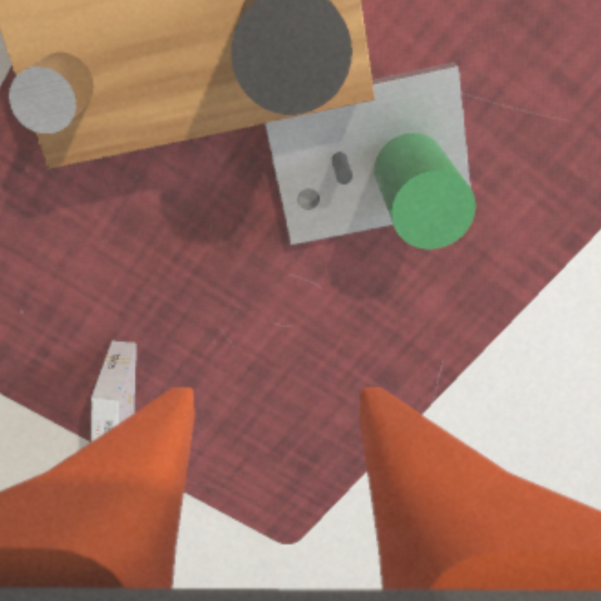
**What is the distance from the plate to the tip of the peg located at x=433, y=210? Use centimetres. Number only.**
5.4

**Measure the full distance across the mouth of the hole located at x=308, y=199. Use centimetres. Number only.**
1.0

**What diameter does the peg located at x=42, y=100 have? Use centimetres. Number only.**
2.3

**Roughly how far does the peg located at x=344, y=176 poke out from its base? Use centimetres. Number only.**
2.4

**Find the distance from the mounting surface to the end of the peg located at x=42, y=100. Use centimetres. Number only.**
3.1

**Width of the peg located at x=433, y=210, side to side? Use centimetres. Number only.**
3.2

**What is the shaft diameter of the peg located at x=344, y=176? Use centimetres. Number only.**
0.7

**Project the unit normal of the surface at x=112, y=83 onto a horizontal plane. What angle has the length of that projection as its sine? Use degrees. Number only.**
0

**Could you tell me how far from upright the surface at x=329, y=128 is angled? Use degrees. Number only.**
90

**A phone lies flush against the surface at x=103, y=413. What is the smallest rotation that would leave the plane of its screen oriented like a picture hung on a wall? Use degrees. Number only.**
89

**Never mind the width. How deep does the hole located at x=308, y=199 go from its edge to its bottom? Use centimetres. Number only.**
0.9

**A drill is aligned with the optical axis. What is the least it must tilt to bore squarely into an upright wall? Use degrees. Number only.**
63

